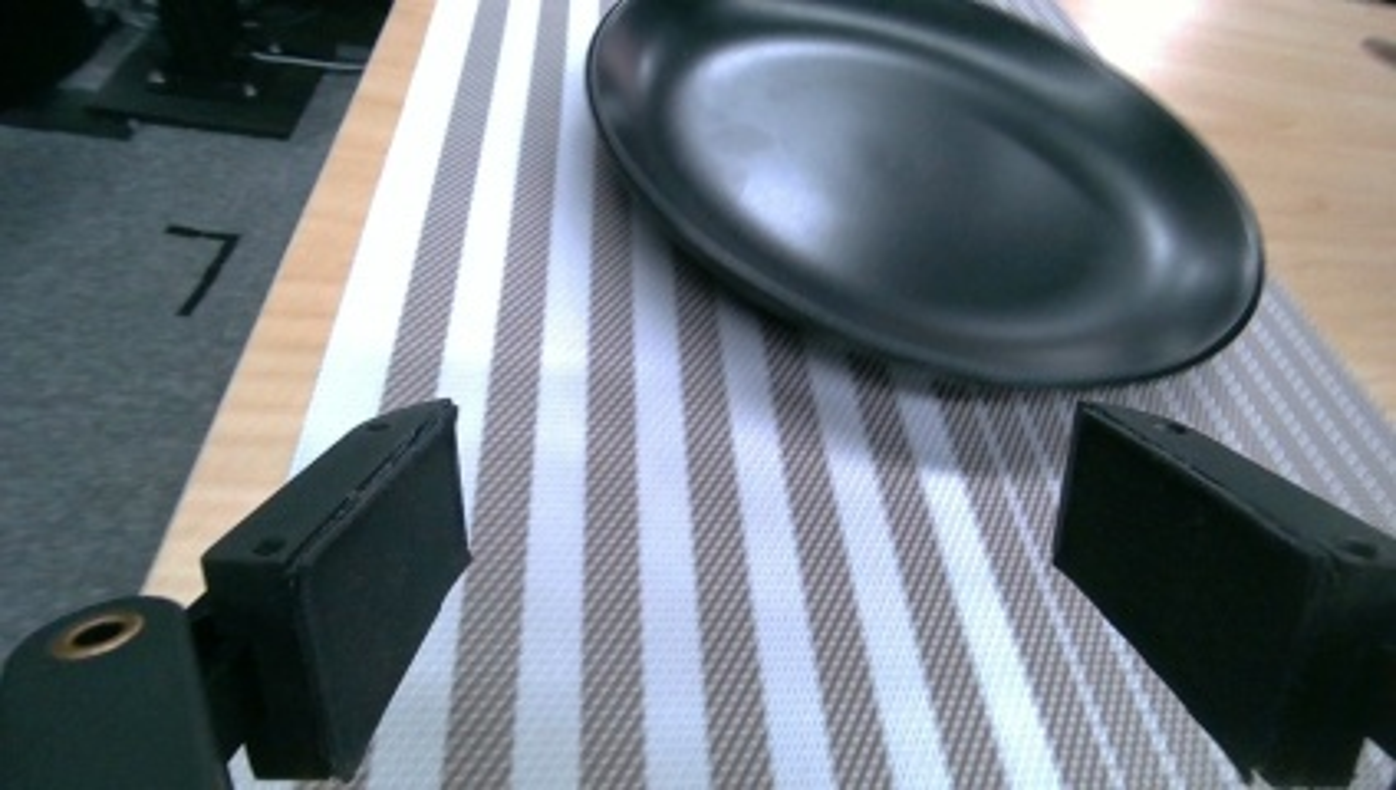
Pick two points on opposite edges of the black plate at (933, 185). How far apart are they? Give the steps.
True size ≈ 20.0 cm
Opposite edges: (589, 61), (1255, 291)
Apparent size = √((1255 − 589)² + (291 − 61)²) = 705 px
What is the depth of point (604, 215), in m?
0.208
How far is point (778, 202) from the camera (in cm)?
22.5
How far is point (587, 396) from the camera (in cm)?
16.9
